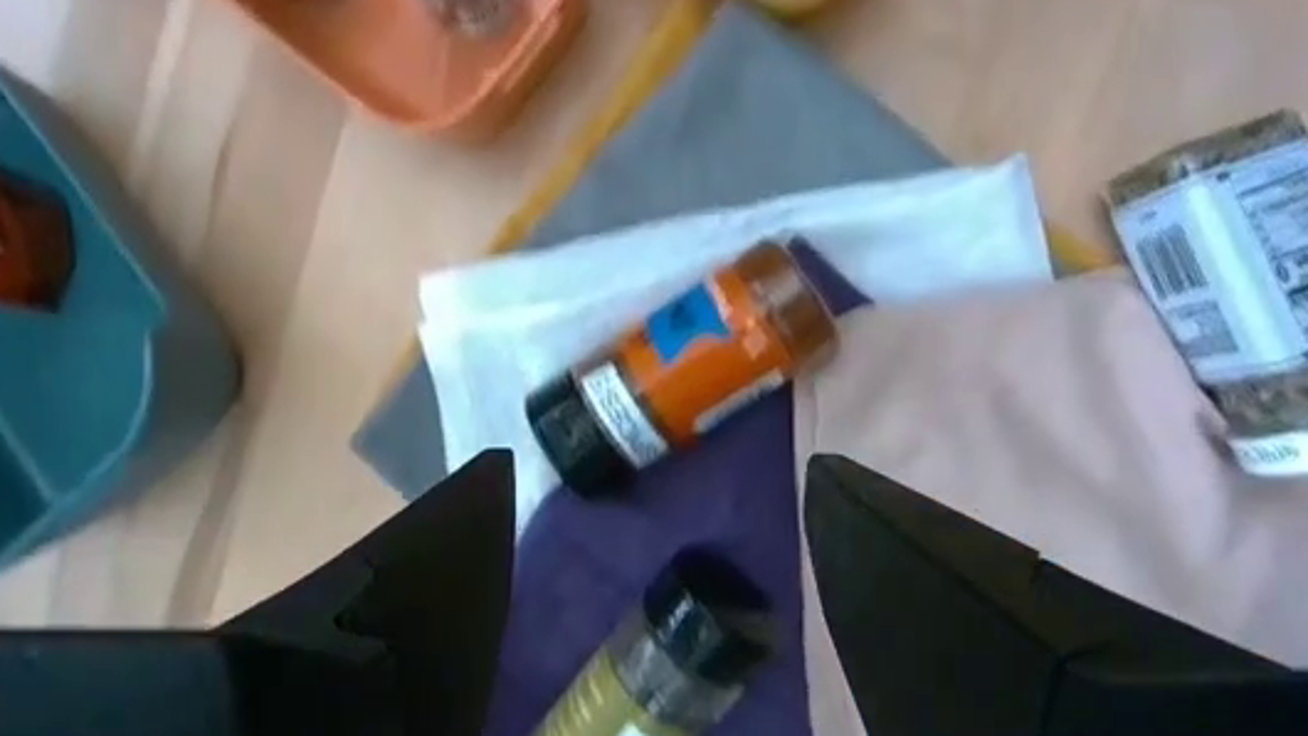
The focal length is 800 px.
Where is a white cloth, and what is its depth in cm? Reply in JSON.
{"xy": [924, 235], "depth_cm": 28.5}
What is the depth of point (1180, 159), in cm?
24.9
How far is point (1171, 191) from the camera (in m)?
0.251
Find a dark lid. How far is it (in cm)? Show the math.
Pixel: (704, 603)
Opposite edges: (663, 571), (758, 665)
Size in the image = sqrt((758 - 663)^2 + (665 - 571)^2) = 134 px
True size: about 4.2 cm
Distance = focal length * true size / size in the image = 800 * 4.2 / 134 = 25.1 cm
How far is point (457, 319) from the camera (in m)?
0.299
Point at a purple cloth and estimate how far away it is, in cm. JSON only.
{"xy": [711, 500], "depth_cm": 28.9}
